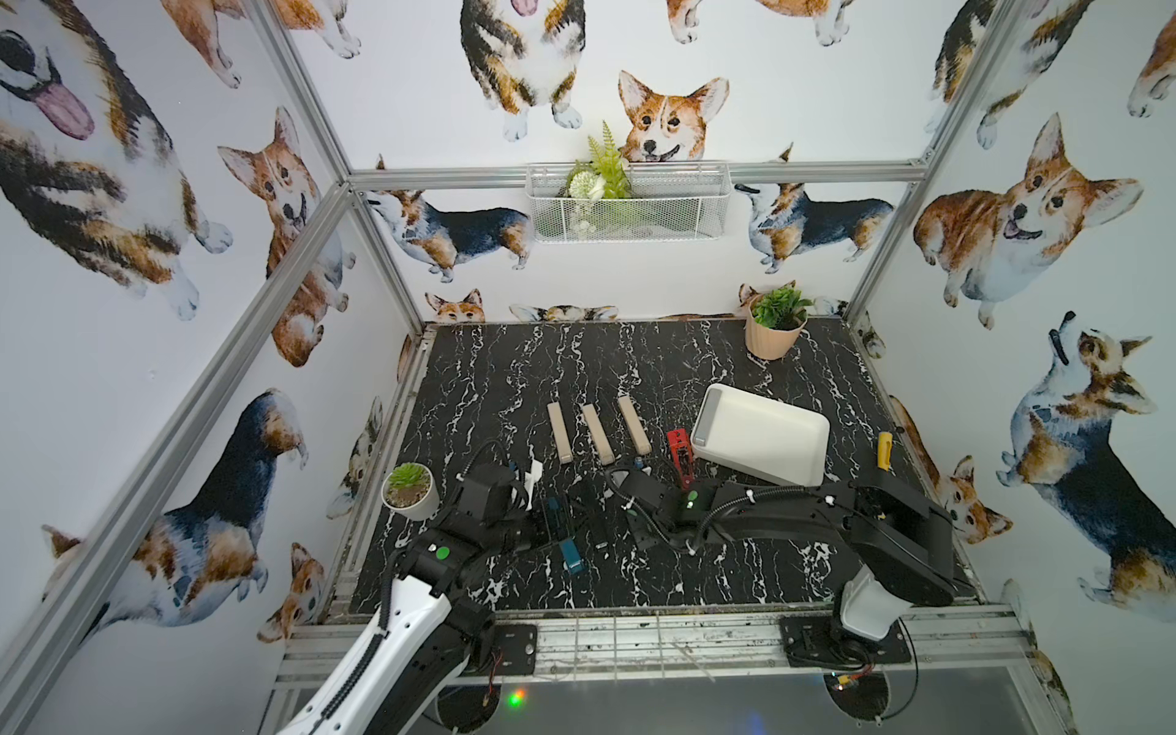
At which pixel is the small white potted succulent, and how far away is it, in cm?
(410, 490), 84.8 cm
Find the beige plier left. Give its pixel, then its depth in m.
(563, 438), 0.983 m
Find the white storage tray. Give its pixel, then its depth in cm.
(778, 442), 102.3 cm
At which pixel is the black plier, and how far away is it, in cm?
(598, 528), 88.5 cm
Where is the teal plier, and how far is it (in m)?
(573, 561), 0.823 m
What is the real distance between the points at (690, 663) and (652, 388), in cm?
56.1
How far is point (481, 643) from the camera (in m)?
0.65
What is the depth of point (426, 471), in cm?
87.5
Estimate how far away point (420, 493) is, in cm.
85.3
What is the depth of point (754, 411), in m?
1.03
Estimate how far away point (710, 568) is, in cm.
83.9
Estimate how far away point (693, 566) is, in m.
0.84
